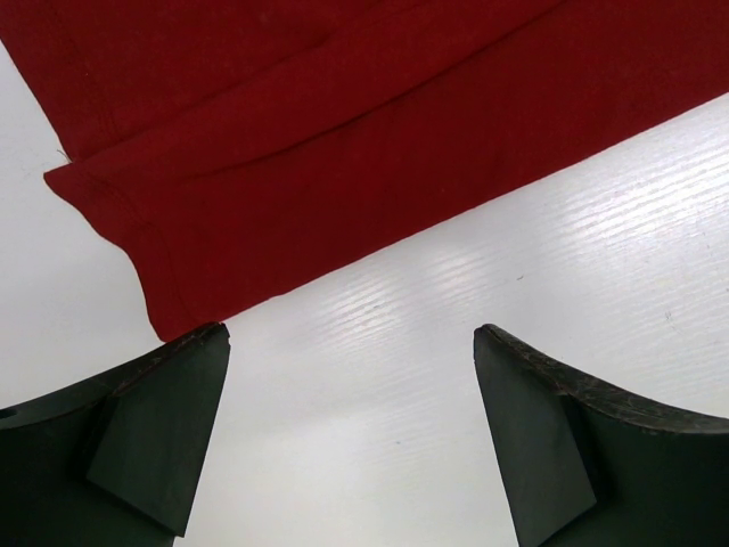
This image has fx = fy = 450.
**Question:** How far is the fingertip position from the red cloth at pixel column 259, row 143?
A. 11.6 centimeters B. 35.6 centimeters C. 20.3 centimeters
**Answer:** A

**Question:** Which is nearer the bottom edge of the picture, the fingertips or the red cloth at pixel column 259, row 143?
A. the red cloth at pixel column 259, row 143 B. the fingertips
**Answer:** B

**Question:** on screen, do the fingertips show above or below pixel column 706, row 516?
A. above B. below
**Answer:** A

